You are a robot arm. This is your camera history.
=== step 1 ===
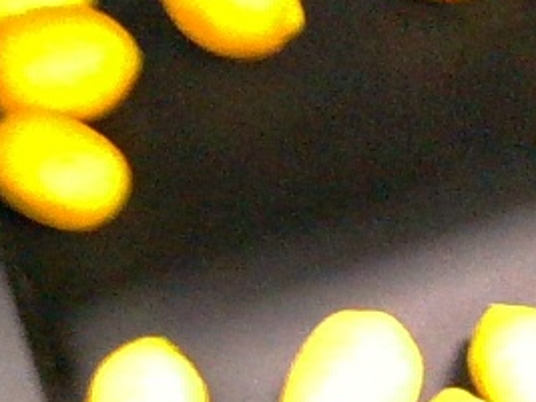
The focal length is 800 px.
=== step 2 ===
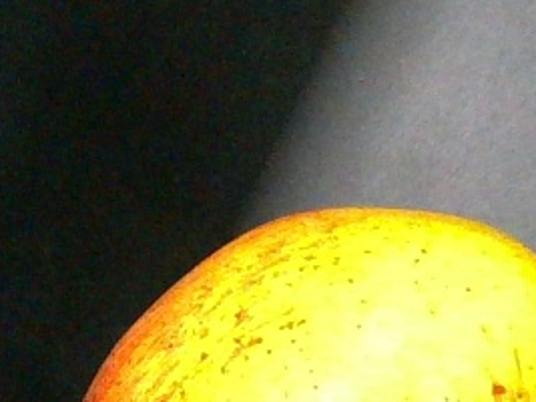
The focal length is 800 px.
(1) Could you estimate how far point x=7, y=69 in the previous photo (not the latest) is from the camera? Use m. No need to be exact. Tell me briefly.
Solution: Roughly 0.43 m.
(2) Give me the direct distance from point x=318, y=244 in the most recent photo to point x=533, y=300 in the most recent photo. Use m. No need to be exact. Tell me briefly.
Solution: Roughly 0.02 m.
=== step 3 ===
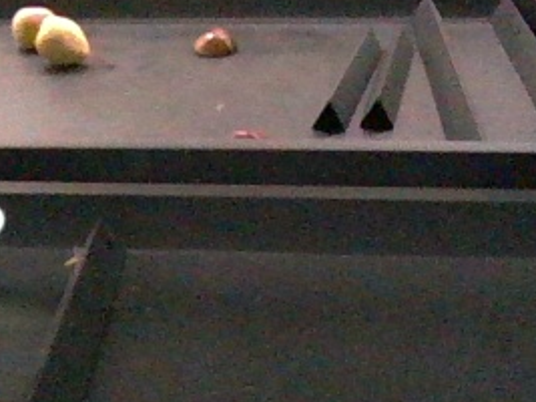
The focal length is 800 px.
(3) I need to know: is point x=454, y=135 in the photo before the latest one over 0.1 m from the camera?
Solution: Yep
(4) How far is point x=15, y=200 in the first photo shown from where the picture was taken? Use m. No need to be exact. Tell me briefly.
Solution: Estimated at 0.40 m.
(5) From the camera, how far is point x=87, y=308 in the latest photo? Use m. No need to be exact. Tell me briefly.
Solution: Close to 0.74 m.
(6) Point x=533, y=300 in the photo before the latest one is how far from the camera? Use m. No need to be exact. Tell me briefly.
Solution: Roughly 0.08 m.
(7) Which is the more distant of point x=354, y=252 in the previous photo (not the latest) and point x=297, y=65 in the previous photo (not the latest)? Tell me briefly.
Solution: Probably point x=297, y=65 in the previous photo (not the latest).
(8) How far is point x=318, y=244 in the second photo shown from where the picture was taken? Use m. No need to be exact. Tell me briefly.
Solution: The camera is 0.08 m from point x=318, y=244 in the second photo shown.
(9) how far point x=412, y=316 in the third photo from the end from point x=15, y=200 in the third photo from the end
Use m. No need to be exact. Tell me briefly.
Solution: Around 0.21 m, point to point.
